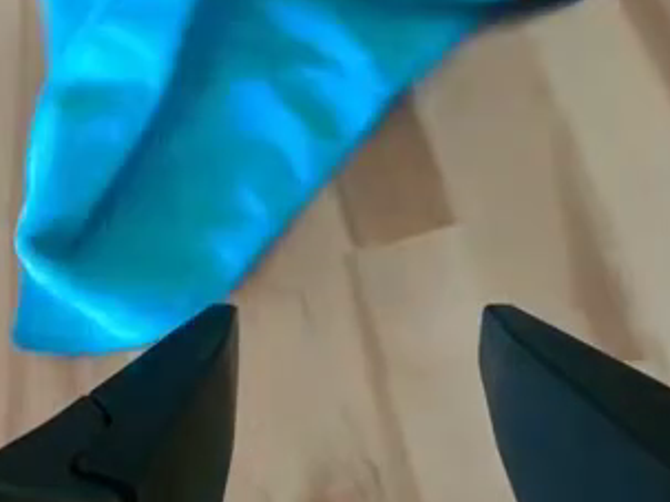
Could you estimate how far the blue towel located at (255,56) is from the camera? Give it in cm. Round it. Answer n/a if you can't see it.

Roughly 31 cm.

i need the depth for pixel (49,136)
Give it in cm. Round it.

Roughly 30 cm.

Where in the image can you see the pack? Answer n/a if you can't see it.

n/a

